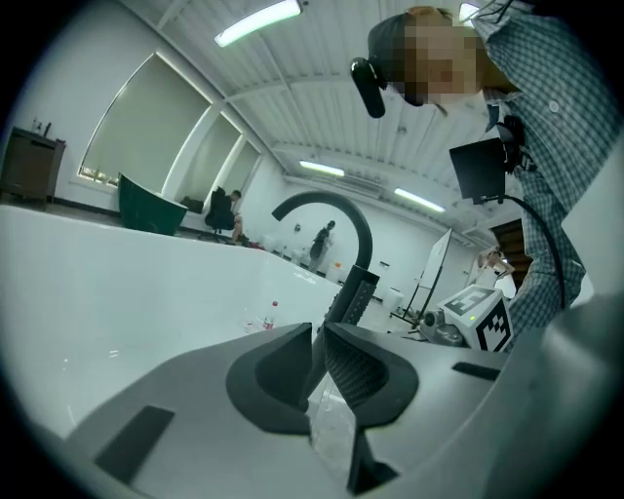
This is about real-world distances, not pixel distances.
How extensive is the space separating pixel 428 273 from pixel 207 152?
15.823ft

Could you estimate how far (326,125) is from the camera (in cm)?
231.2

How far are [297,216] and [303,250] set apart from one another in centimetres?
117.6

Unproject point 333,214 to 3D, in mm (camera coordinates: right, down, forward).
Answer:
(534, -1058, 4448)

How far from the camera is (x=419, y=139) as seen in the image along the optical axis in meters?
1.730

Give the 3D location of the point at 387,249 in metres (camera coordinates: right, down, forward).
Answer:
(2.075, -0.001, 4.057)

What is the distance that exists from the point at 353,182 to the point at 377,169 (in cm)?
116.4

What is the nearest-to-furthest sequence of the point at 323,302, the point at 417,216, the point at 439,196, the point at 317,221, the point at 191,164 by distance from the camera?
1. the point at 323,302
2. the point at 191,164
3. the point at 439,196
4. the point at 417,216
5. the point at 317,221

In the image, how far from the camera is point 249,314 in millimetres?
905

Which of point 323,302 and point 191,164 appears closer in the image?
point 323,302

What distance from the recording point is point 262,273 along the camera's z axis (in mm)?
1096

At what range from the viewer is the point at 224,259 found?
75.6cm

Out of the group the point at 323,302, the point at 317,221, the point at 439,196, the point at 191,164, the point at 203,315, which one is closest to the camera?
the point at 203,315

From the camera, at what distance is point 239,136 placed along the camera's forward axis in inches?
107.84

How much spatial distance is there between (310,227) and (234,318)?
157.04 inches

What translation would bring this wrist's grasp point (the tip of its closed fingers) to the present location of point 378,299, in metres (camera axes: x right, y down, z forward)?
(1.832, 1.454, 3.930)

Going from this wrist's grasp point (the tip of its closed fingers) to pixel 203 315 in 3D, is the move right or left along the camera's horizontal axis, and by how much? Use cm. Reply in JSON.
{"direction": "left", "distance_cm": 59.8}

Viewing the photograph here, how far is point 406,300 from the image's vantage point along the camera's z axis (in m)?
3.852

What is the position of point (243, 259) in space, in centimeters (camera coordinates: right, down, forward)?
(-48.4, 7.1, 90.8)

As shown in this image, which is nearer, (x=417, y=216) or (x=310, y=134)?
(x=310, y=134)

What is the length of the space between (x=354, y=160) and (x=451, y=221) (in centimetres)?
318.6

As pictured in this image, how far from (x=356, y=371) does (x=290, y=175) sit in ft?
17.404

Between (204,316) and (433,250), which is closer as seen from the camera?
(204,316)

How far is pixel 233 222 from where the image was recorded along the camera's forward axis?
9.487ft

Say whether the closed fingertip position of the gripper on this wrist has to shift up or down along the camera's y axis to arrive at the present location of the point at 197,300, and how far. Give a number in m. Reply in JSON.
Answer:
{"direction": "down", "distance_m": 0.200}

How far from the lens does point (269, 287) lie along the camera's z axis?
1056mm

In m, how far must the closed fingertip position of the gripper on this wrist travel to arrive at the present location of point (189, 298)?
0.750
